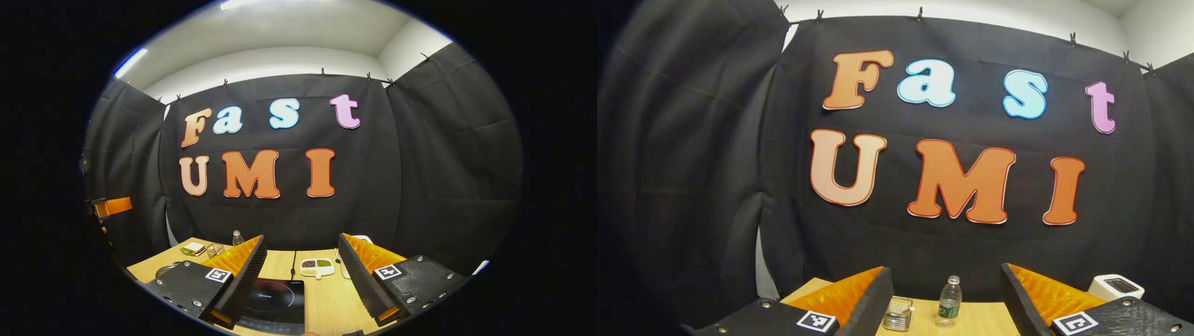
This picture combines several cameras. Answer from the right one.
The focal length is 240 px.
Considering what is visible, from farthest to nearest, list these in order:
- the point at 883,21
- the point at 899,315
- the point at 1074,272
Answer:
the point at 883,21 → the point at 1074,272 → the point at 899,315

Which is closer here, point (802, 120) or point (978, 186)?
point (978, 186)

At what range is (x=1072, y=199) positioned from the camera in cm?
71.9

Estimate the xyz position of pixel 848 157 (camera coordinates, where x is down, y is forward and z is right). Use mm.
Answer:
(-43, 954, -189)

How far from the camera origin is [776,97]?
3.375 ft

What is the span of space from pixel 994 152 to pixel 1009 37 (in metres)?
0.635

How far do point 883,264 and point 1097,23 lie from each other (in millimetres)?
2282

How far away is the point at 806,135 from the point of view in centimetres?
101.2

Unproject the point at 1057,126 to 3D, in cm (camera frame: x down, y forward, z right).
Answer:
(-18.0, 76.7, 63.0)

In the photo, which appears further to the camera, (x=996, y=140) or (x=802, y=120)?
(x=802, y=120)

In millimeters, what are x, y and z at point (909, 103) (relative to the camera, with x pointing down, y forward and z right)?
(-288, 911, 47)

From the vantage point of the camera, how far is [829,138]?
3.154 ft

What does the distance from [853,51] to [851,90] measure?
0.237m

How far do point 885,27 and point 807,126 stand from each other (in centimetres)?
63.8

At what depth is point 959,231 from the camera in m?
0.855

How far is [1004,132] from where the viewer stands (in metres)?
0.822

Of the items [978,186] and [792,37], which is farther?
[792,37]

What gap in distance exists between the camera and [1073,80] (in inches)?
29.83

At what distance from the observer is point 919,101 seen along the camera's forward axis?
907 millimetres

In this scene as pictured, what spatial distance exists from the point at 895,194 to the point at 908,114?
0.353m

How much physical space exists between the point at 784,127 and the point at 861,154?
426 millimetres

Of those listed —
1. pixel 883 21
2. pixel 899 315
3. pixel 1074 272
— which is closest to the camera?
pixel 899 315

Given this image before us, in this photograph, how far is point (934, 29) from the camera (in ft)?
3.019
